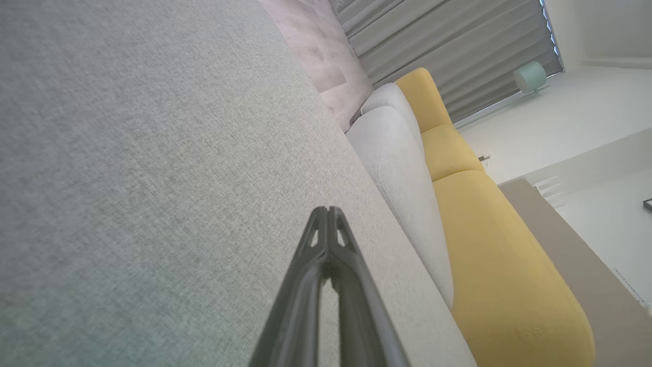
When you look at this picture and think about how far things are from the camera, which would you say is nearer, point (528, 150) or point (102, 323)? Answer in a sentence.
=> The closer one is point (102, 323).
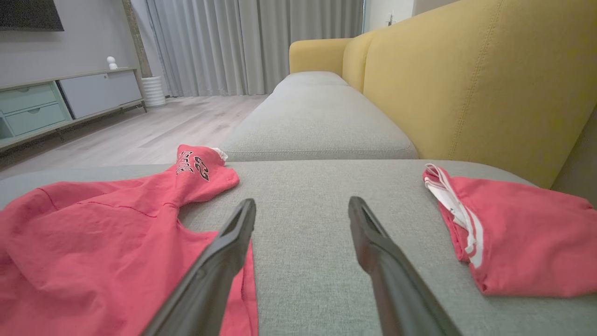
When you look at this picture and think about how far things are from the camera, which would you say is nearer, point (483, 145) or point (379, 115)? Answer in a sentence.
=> The closer one is point (483, 145).
